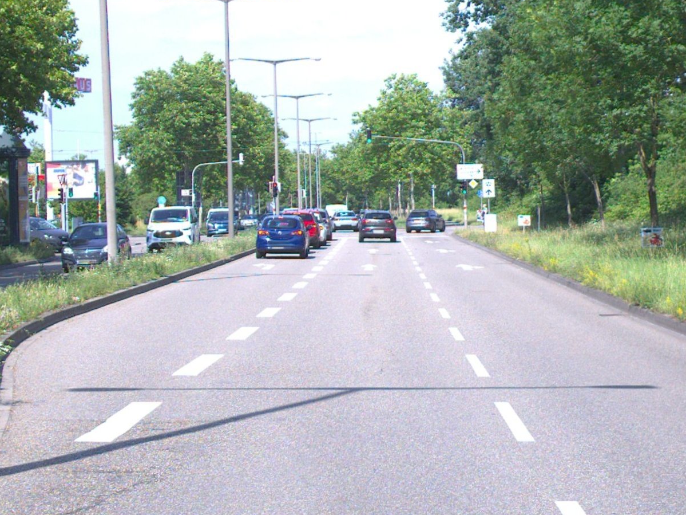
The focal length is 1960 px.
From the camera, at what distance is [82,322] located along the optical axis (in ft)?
94.4

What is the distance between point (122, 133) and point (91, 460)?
101ft

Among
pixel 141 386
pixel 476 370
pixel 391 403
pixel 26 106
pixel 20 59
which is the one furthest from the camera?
pixel 26 106

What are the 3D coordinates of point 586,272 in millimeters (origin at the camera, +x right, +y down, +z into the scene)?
(5658, 357, 45393)

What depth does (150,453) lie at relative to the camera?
42.3ft

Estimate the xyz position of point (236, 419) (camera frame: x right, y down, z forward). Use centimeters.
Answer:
(-82, 123, 1501)

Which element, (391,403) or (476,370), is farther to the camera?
(476,370)

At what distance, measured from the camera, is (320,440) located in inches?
533

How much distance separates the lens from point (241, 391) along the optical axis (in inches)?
688

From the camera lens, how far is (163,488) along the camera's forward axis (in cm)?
1125

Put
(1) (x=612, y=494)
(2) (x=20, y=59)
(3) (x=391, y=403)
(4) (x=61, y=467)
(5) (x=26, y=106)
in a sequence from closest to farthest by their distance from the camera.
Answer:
(1) (x=612, y=494) < (4) (x=61, y=467) < (3) (x=391, y=403) < (2) (x=20, y=59) < (5) (x=26, y=106)

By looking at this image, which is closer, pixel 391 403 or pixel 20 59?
pixel 391 403

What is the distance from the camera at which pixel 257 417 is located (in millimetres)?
15159

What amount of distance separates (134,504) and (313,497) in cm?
97

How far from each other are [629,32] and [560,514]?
3449cm

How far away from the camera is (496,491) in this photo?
11.0 m

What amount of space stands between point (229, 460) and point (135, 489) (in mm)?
1392

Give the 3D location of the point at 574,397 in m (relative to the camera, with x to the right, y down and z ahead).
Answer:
(2.02, 1.21, 17.06)

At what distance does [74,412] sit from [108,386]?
2.45 m

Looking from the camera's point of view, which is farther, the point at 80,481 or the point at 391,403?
the point at 391,403

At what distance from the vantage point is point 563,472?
11.9m

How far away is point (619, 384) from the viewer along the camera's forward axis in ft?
61.0

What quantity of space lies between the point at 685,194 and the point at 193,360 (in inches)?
2194
